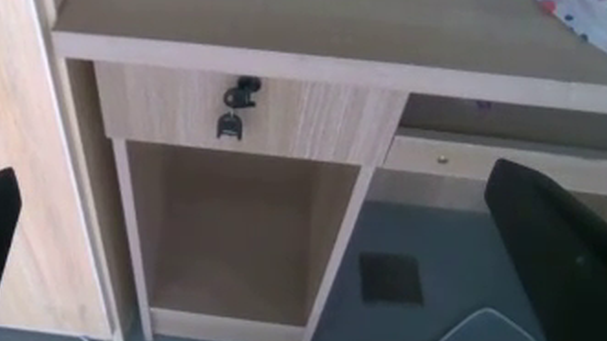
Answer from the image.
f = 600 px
Would you say the surface at (496, 323) sits under 2600 mm away from the camera?
yes
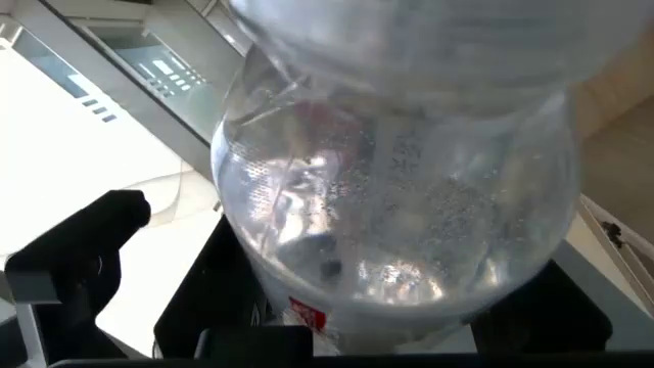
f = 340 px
Would you say the surface at (616, 76) sits under 400 mm away from the camera?
no
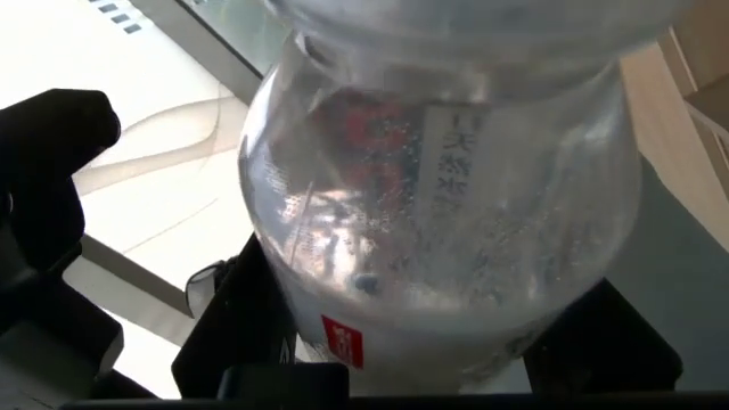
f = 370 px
Would you say the surface at (73, 219) sits under 300 mm away from the camera?
yes
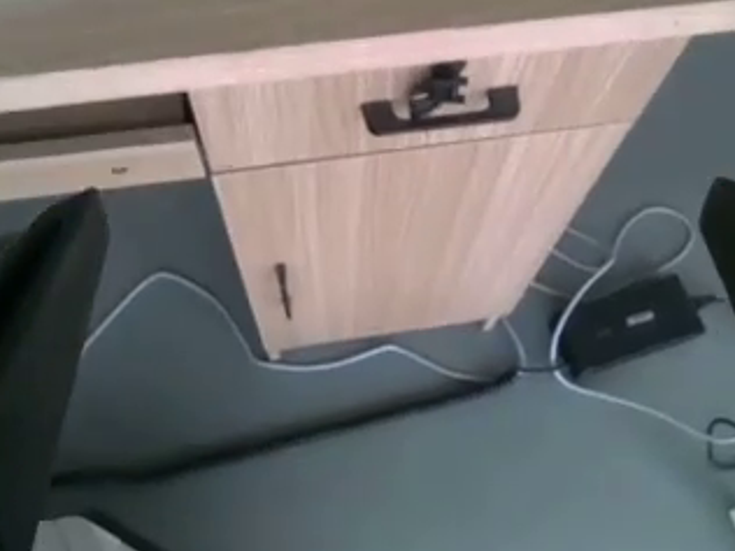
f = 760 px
Would you say the surface at (526, 475) sits under 2000 mm away from the camera?
yes
